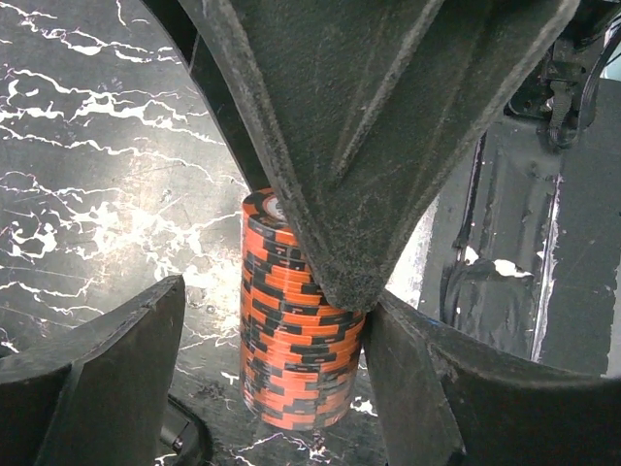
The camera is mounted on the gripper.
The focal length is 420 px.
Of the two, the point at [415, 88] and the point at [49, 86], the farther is the point at [49, 86].
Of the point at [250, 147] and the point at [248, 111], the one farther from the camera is the point at [250, 147].
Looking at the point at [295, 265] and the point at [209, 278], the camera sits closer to the point at [295, 265].
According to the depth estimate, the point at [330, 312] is 11.1 centimetres from the camera.
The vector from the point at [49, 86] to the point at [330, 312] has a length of 38.8 centimetres.
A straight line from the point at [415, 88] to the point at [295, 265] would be 4.8 centimetres long.
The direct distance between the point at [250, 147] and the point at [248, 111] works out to 5.4 centimetres.
